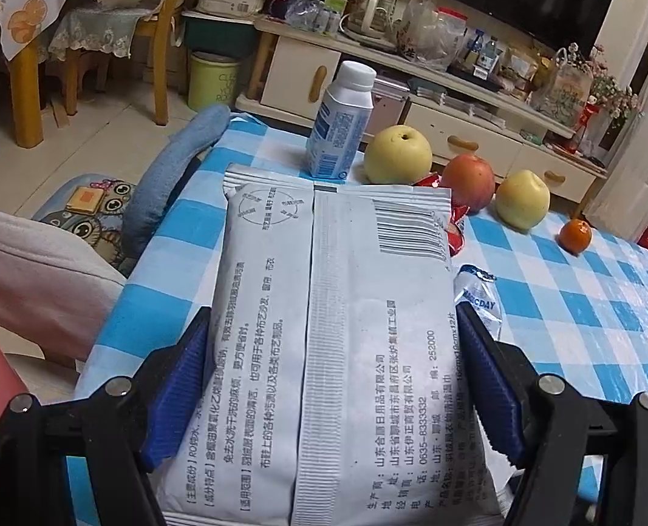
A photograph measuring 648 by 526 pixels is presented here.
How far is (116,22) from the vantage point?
36.28 inches

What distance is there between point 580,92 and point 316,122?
1.578 m

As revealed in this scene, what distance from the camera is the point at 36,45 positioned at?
765 mm

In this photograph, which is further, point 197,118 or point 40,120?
point 40,120

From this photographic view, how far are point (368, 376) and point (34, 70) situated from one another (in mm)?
1353

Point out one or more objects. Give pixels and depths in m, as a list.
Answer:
- red apple (470, 183): 0.432 m
- checked table (614, 303): 0.409 m
- small orange (575, 234): 0.459 m
- grey packet (329, 332): 0.101 m
- white bottle (341, 121): 0.375 m

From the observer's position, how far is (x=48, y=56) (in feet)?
3.113

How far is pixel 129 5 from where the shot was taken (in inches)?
36.25

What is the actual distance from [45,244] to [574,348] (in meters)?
0.498

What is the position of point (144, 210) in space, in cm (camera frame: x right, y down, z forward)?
(-17.6, -4.7, 33.2)

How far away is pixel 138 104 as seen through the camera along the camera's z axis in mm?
1347

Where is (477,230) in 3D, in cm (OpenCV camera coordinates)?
(19.3, -3.7, 43.9)

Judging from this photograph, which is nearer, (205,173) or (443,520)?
(443,520)

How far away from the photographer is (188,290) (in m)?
0.262

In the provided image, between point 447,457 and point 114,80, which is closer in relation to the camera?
point 447,457

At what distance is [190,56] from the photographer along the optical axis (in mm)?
1283

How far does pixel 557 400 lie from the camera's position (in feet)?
0.218

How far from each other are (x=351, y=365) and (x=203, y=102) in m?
1.549
